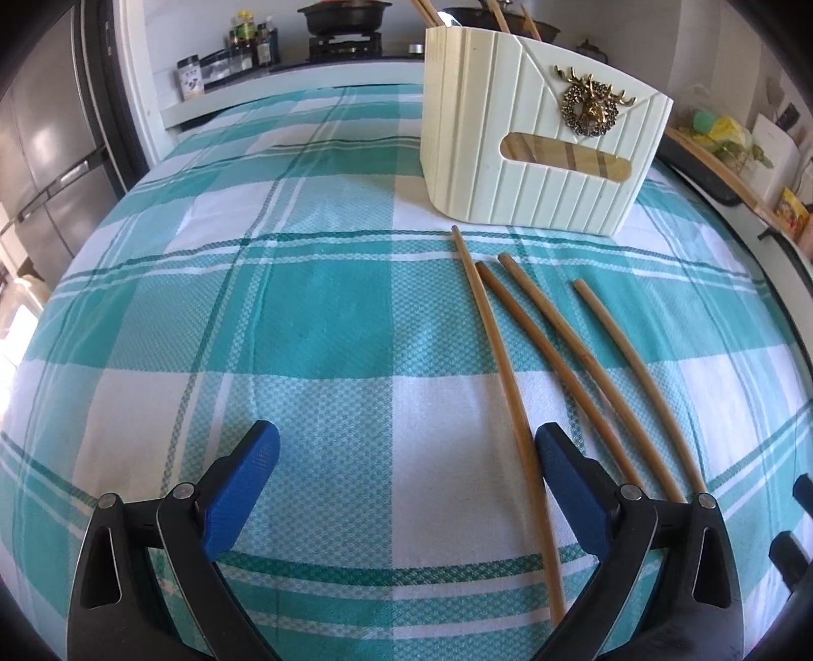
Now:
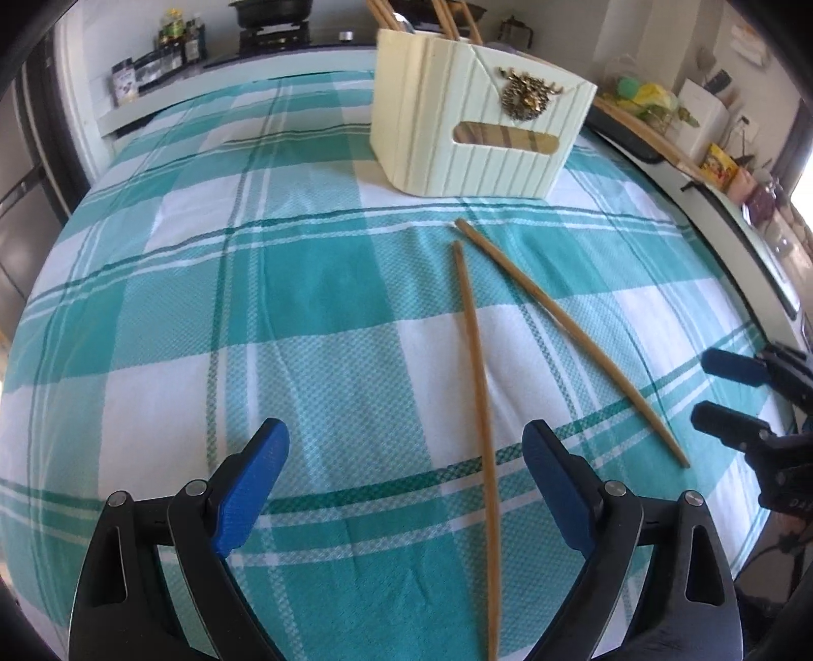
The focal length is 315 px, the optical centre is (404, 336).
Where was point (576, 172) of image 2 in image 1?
[651, 209]
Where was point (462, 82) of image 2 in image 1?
[510, 83]
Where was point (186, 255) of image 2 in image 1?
[198, 262]
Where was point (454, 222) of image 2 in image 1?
[497, 257]
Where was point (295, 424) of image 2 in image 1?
hidden
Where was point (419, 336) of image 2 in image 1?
[418, 400]
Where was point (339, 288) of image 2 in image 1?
[337, 324]
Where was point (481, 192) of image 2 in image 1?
[537, 222]
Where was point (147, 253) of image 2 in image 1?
[166, 254]
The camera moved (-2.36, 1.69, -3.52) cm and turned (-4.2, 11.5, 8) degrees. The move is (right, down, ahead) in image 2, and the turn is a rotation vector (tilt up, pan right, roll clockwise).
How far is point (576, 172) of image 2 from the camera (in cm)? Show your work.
Same point in image 1: (651, 209)
Lens distortion: too large to triangulate
Estimated depth ≈ 30.2 cm
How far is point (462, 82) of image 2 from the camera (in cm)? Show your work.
Same point in image 1: (510, 83)
Lens distortion: too large to triangulate
Estimated depth ≈ 14.5 cm
